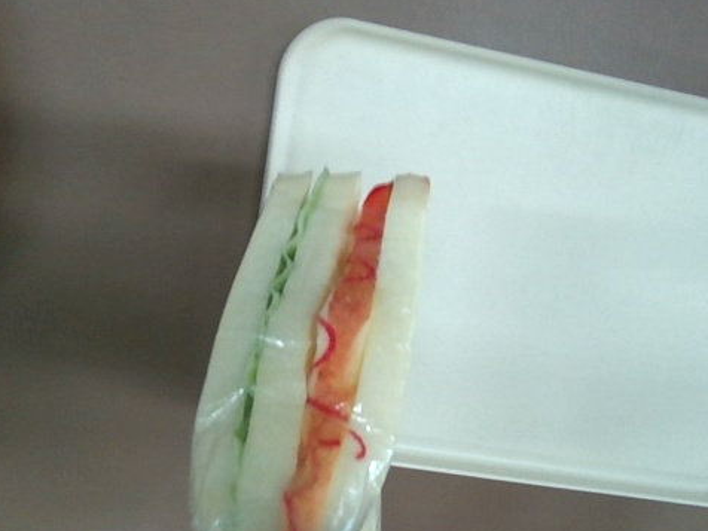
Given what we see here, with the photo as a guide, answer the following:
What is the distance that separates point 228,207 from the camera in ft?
1.163

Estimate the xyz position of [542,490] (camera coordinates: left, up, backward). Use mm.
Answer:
(-141, -168, -418)

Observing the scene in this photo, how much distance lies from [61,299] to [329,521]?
0.313 metres

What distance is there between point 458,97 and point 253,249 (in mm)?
221

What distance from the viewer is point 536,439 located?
0.403 meters

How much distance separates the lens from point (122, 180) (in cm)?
34.8

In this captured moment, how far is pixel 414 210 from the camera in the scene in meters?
0.160

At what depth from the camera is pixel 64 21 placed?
32.4 centimetres

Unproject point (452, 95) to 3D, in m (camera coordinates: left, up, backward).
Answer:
(-0.057, 0.097, -0.337)

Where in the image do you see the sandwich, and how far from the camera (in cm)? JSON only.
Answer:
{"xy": [311, 394], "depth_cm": 12.7}

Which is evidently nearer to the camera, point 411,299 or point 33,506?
point 411,299

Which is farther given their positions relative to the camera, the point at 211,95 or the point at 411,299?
the point at 211,95

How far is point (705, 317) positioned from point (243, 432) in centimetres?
36.6

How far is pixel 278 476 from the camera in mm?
117

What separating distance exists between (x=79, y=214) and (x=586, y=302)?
1.063 feet

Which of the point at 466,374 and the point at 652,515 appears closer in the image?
the point at 466,374

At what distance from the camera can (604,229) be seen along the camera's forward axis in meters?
0.361

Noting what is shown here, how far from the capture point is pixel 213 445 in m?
0.125
